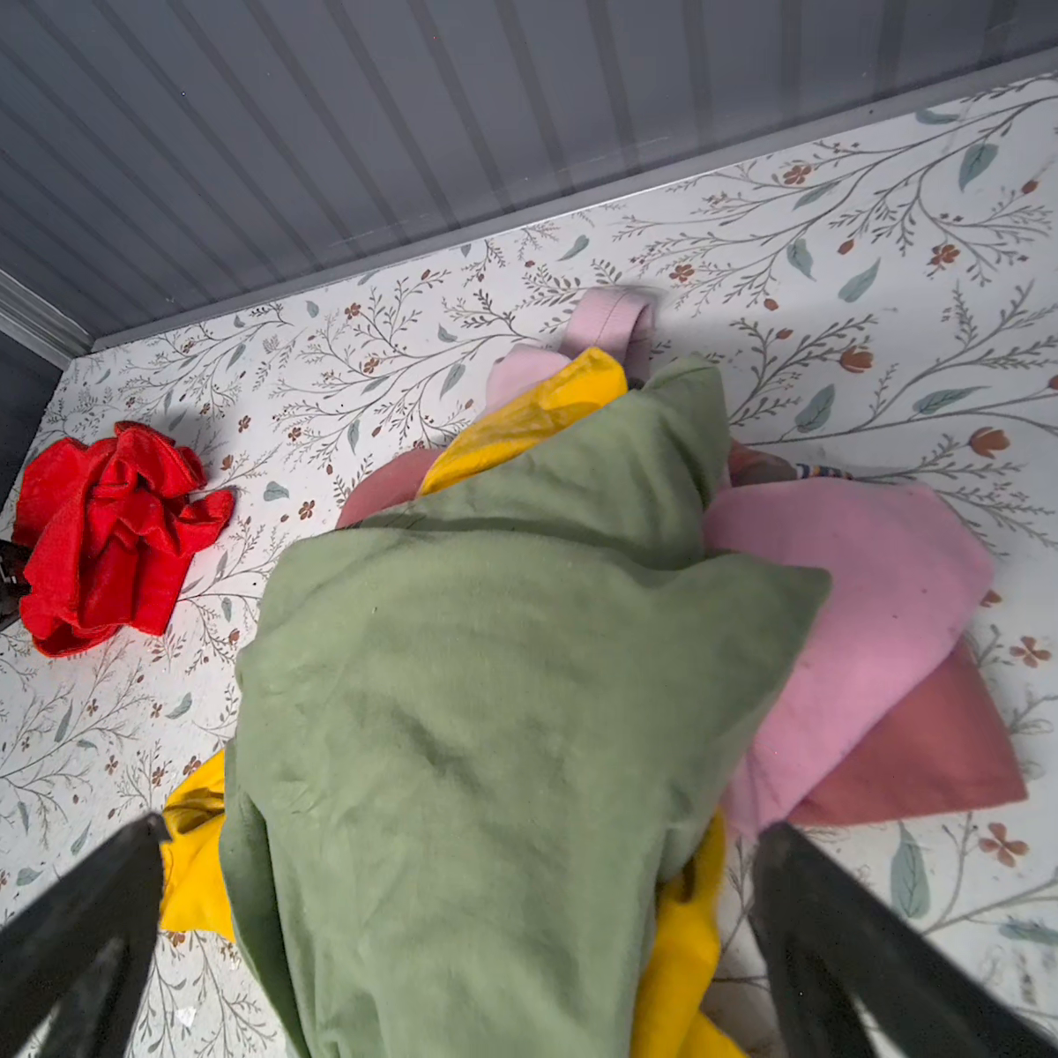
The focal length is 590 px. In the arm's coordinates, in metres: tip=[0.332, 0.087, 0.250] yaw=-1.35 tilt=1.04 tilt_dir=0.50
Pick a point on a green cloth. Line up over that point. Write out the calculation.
Green cloth: pixel (469, 686)
Going straight down, the gripper lands at: (604, 859)
Offset right in the picture ≈ -0.040 m
Offset up in the picture ≈ 0.051 m
Picture right, in the arm's axes = (cos(yaw), sin(yaw)) = (cos(-1.35), sin(-1.35)) = (0.219, -0.976)
Picture up, in the arm's axes = (-sin(yaw), cos(yaw)) = (0.976, 0.219)
Move = offset right × picture right + offset up × picture up = -0.040 × (0.219, -0.976) + 0.051 × (0.976, 0.219) = (0.041, 0.050) m
New position = tip + move = (0.332, 0.087) + (0.041, 0.050) = (0.373, 0.137) m
Length of the move = √(0.041² + 0.050²) = 0.065 m
Lined up already (within 0.02 m)? 0.065 ≥ 0.02, so no
